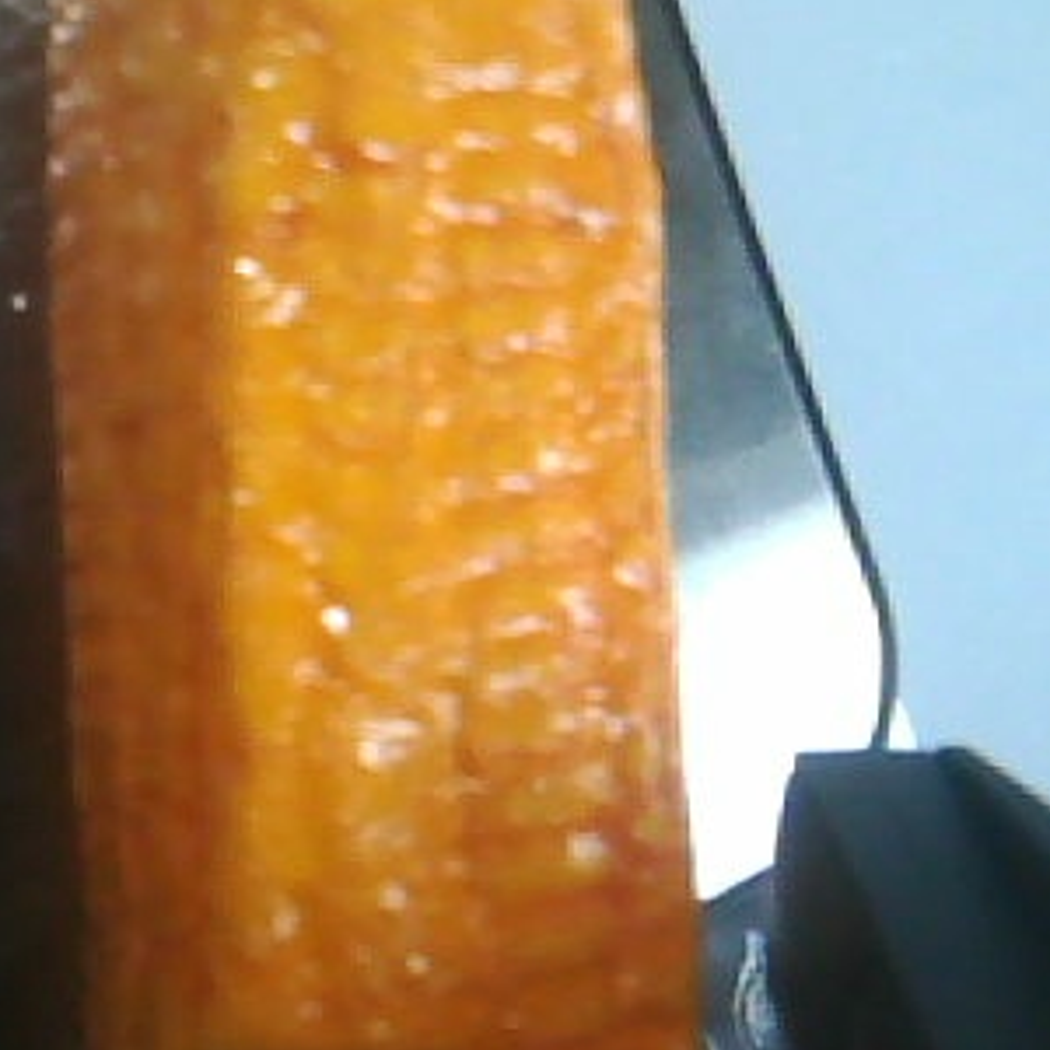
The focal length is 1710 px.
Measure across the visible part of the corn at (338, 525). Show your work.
Actual size ≈ 3.7 cm
Endpoints: (65, 538), (663, 510)
Size in pixels = √((663 − 65)² + (538 − 510)²) = 599 px
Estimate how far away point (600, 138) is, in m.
0.107
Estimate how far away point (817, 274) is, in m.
0.202
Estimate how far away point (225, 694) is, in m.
0.095
